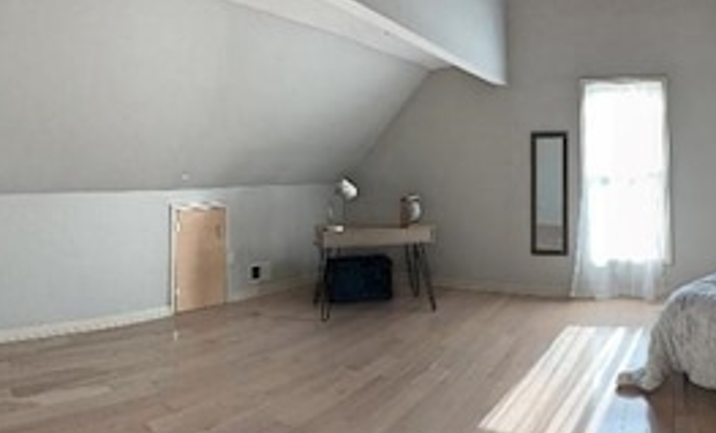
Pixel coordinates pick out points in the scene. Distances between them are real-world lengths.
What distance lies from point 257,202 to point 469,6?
8.37ft

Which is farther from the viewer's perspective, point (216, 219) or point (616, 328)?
point (216, 219)

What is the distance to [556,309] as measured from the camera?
551cm

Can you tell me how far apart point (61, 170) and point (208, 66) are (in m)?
1.16

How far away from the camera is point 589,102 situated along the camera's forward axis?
5877 millimetres

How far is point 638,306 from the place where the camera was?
548 cm

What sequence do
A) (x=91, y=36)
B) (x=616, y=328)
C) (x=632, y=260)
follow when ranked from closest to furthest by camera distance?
1. (x=91, y=36)
2. (x=616, y=328)
3. (x=632, y=260)

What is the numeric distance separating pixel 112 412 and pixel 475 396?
1722 millimetres

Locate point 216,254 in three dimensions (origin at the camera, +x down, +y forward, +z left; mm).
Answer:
(289, 5942, 1092)

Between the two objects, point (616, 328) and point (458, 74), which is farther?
point (458, 74)

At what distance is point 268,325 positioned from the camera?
5.25 metres

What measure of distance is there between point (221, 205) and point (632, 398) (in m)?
3.70

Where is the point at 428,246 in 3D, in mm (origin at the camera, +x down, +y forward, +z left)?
(269, 6569, -717)

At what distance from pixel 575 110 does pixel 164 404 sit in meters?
4.09

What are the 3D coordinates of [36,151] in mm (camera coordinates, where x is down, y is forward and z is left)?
(-419, 4566, 1897)

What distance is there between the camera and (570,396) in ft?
11.3

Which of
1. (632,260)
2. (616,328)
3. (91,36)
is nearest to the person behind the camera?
(91,36)

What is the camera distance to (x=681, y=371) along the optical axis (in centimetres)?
340

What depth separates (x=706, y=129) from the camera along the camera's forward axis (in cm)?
551

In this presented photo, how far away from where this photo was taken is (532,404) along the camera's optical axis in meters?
3.38

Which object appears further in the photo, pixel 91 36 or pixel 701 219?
pixel 701 219

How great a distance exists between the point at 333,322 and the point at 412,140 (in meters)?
2.08

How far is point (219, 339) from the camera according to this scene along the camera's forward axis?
4864 millimetres
